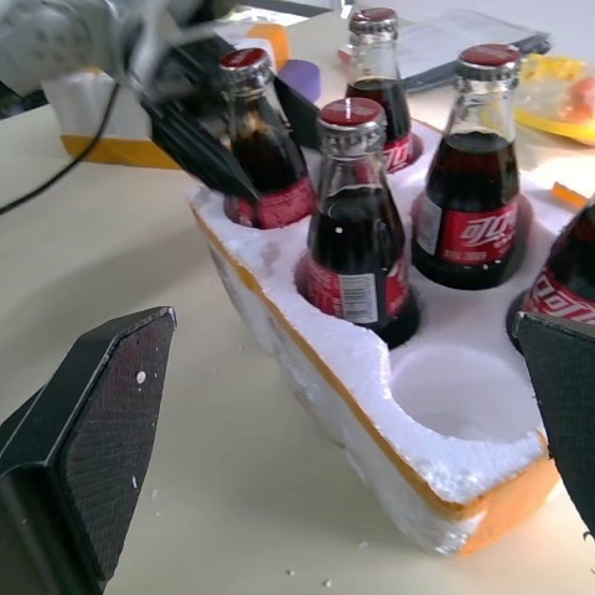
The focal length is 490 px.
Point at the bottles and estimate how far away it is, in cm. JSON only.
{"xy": [480, 174], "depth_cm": 22.9}
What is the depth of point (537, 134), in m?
0.477
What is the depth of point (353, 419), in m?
0.214
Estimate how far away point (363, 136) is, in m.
0.199
